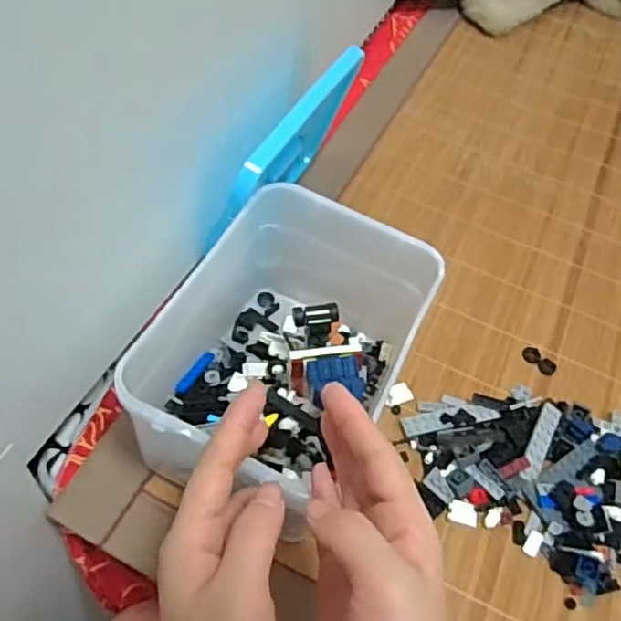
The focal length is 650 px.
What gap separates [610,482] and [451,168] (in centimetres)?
37.9

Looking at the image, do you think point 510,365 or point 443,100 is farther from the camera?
point 443,100

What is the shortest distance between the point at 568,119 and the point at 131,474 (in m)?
0.67

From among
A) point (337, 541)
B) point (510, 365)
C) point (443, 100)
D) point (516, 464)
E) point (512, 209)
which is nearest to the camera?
point (337, 541)

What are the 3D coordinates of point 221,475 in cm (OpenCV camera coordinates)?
(-4.1, 7.7, 30.1)

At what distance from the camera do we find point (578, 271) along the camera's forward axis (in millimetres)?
641

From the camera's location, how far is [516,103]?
0.82 meters

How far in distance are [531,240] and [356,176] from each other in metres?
0.19

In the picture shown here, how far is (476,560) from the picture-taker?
1.493 feet

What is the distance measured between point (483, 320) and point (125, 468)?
1.097 feet

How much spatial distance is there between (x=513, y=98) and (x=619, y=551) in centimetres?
57.3

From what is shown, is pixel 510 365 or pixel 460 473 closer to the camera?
pixel 460 473

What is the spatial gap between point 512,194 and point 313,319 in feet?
1.20

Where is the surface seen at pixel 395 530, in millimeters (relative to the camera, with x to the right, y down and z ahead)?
(37, 96, 284)

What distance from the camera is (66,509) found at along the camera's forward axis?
0.44m

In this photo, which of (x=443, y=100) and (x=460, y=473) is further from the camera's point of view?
(x=443, y=100)

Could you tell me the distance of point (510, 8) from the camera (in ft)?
3.04

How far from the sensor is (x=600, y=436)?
0.51 m

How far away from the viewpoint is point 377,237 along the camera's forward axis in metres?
0.49

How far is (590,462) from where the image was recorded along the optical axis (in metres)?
0.50

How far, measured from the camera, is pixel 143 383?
1.373 feet

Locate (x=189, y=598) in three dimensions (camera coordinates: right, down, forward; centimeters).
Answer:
(-5.0, 11.9, 26.9)

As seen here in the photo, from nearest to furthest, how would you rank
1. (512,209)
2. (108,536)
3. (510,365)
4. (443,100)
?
(108,536) → (510,365) → (512,209) → (443,100)
